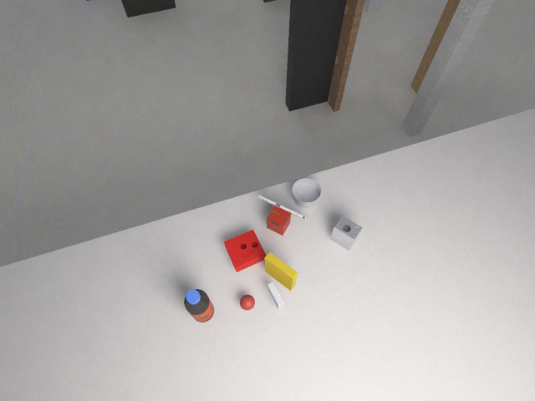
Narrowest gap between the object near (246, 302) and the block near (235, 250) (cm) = 7
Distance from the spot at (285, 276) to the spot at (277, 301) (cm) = 7
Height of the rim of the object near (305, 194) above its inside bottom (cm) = 3
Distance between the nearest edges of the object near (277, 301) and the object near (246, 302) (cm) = 4
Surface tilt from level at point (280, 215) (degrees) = 0
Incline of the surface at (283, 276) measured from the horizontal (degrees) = 89
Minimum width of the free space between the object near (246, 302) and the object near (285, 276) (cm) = 8
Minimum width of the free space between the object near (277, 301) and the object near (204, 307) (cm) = 15
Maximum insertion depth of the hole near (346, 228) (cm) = 3
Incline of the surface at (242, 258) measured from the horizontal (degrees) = 4
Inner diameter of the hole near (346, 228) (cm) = 2
